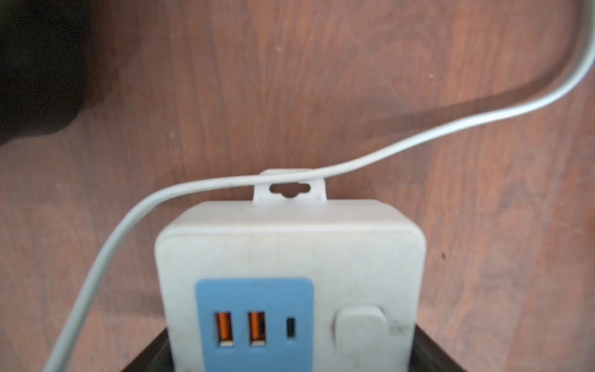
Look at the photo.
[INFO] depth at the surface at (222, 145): 80mm
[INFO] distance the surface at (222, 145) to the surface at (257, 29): 39mm
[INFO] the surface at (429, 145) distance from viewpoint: 82mm
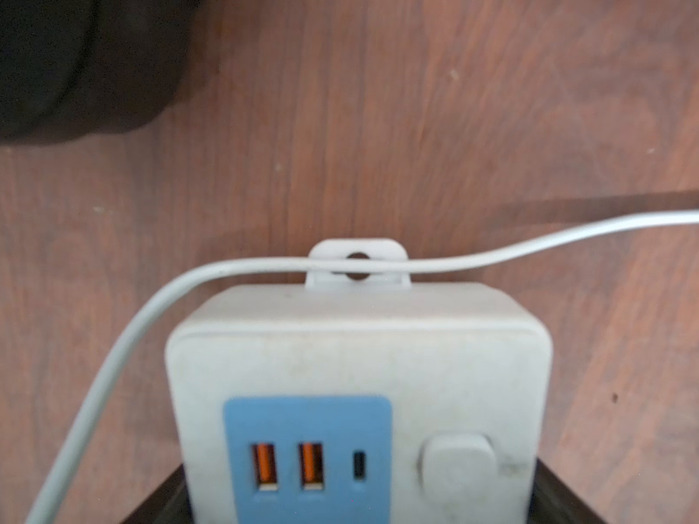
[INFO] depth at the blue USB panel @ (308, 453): 65mm
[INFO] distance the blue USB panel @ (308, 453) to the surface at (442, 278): 52mm
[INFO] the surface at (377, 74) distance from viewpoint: 70mm
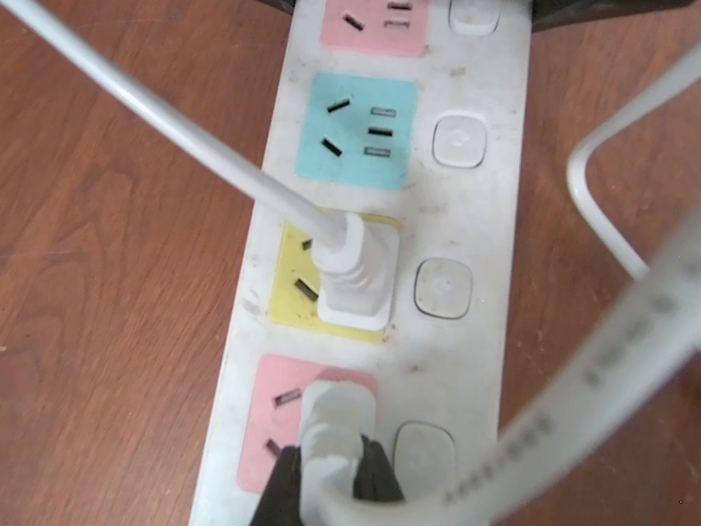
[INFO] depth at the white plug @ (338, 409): 101mm
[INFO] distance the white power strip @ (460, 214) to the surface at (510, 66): 46mm
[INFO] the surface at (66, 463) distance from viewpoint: 139mm
